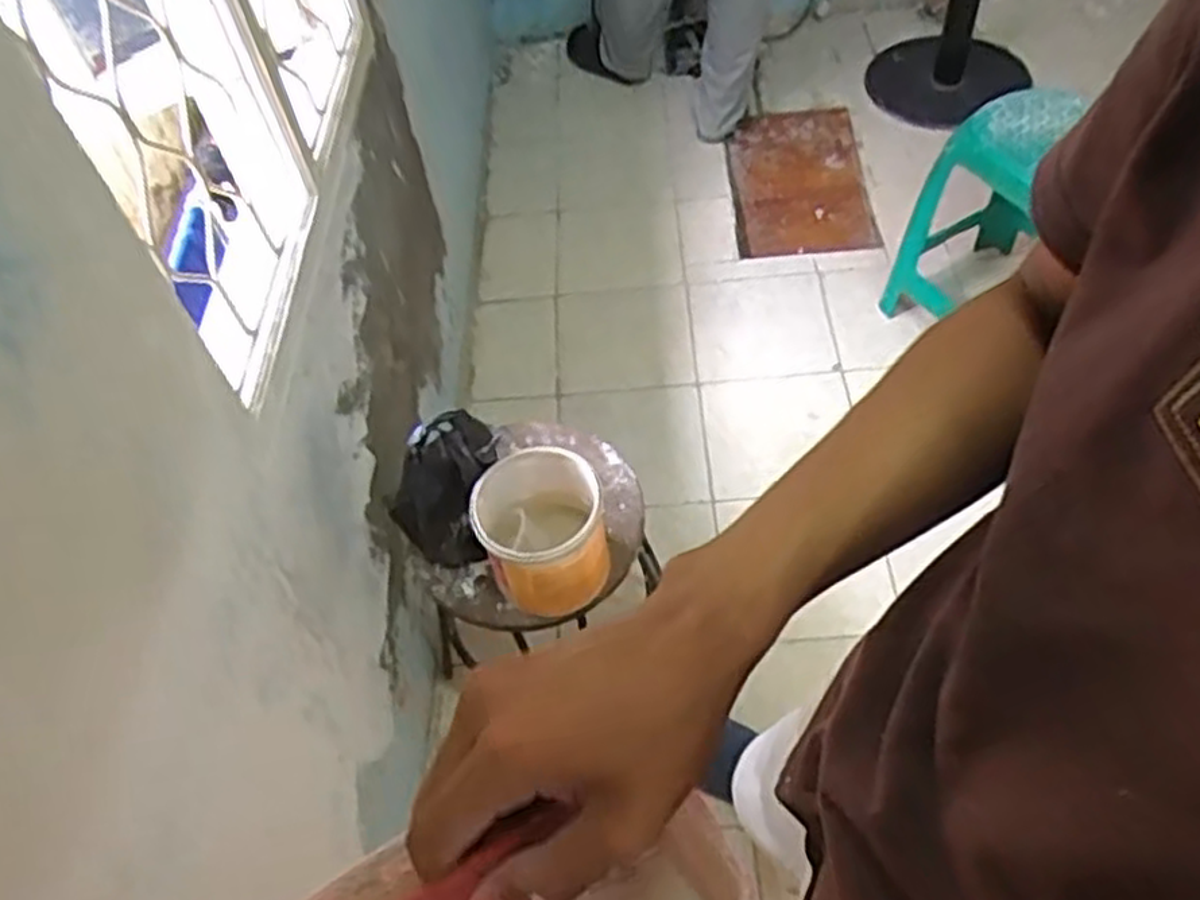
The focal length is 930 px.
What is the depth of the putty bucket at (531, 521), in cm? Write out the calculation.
Edge pixels: (540, 446), (540, 617)
Real size ≈ 21.4 cm
Size in the image = 617 − 446 = 171 px
Distance = focal length × real size ÷ size in the image = 930 × 21.4 ÷ 171 = 116.4 cm
